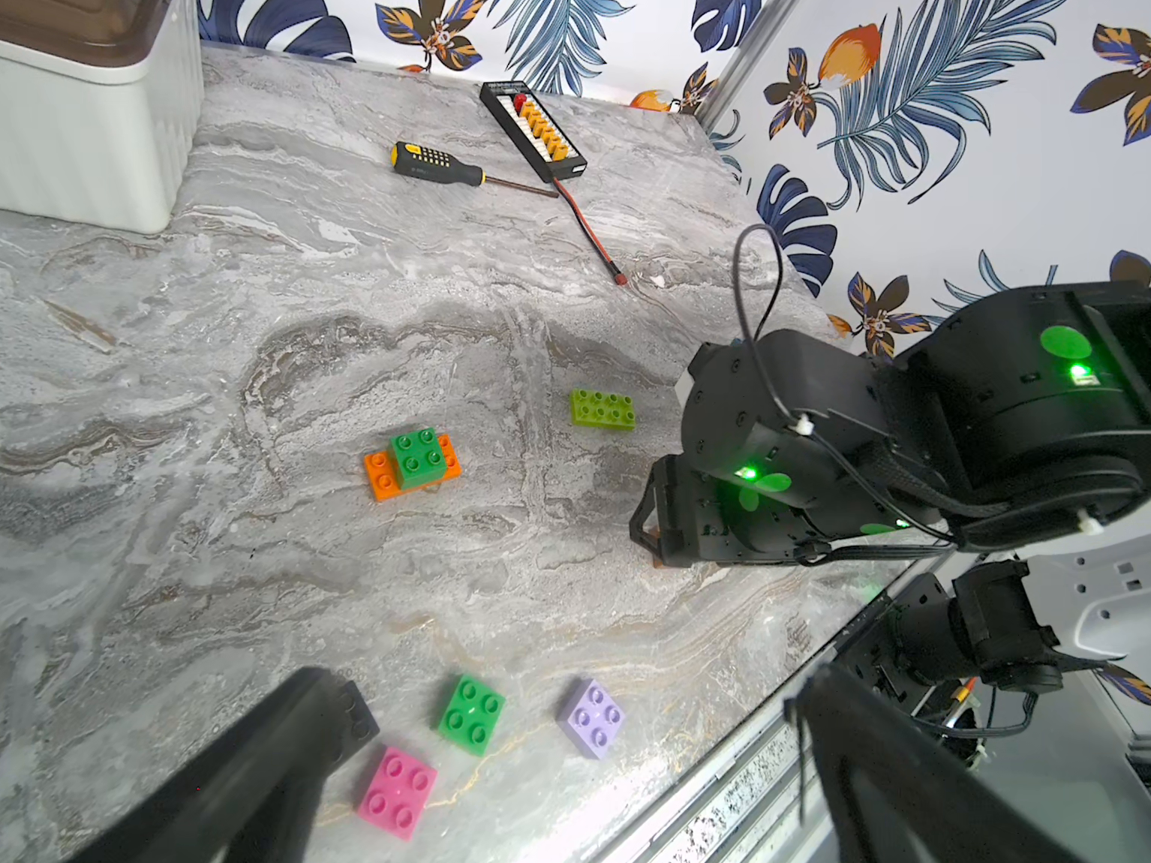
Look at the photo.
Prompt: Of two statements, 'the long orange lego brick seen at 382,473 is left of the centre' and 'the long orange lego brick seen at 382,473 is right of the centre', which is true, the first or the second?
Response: the first

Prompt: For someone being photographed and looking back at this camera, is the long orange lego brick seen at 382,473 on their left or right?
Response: right

